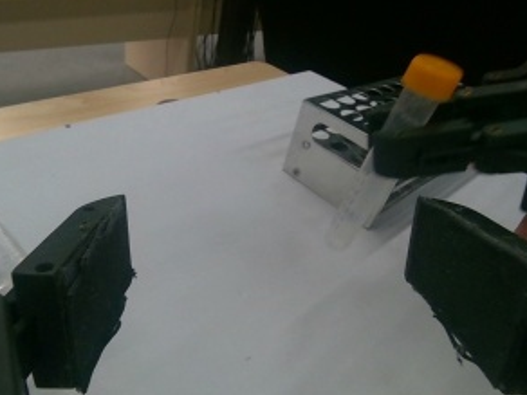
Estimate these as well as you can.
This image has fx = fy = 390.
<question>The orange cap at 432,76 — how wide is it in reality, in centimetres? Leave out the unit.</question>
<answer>2.0</answer>
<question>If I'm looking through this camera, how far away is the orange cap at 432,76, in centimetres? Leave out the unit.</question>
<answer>15.7</answer>
